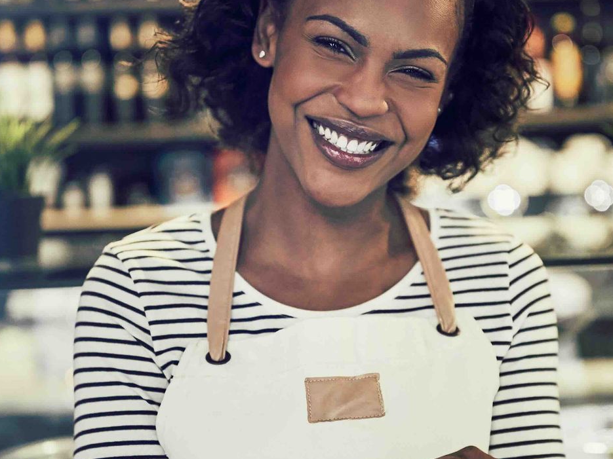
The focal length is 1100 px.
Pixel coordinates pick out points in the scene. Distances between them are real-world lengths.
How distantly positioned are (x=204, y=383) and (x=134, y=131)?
99.8 inches

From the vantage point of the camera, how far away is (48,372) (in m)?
1.55

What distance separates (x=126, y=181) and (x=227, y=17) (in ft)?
8.48

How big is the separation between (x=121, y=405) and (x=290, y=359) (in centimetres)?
16

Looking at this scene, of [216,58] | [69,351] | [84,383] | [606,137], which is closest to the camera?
[84,383]

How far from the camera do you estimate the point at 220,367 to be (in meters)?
1.00

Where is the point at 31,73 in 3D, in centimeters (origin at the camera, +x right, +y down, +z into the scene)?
(-86, -49, 354)

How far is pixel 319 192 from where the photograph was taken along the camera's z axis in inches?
39.4

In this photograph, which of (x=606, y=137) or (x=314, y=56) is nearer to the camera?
(x=314, y=56)

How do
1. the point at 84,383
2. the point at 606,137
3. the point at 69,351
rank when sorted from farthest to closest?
the point at 606,137
the point at 69,351
the point at 84,383

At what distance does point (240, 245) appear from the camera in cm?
109

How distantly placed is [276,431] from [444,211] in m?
0.32

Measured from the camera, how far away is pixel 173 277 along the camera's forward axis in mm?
1039

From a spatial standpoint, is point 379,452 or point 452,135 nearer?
point 379,452

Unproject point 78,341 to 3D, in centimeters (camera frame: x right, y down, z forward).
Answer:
(-21, 10, 100)

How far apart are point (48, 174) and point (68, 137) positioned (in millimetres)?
338

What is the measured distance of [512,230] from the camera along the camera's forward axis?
1.60m

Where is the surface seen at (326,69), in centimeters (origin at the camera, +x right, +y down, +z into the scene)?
(2, -14, 99)

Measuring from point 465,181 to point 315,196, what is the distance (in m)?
0.33

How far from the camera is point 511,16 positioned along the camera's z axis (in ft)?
3.82

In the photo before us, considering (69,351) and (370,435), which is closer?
(370,435)

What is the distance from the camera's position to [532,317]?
1.08m

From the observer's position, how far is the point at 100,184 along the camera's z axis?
11.7ft
